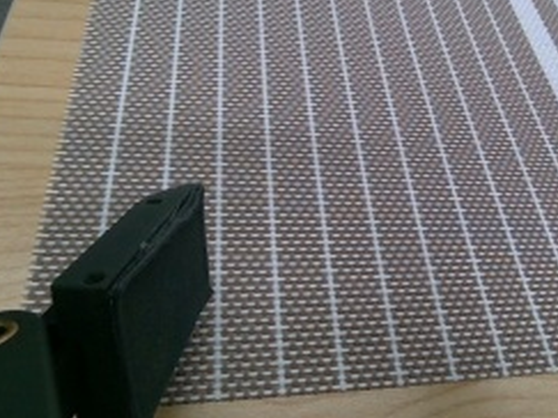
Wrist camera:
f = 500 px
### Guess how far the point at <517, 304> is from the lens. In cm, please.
11.8

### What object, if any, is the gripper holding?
Nothing

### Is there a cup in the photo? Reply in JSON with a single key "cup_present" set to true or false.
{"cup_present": false}

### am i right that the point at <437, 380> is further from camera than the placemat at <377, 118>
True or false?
False

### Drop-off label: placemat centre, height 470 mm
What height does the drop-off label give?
470 mm

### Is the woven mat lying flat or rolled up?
The woven mat is lying flat.

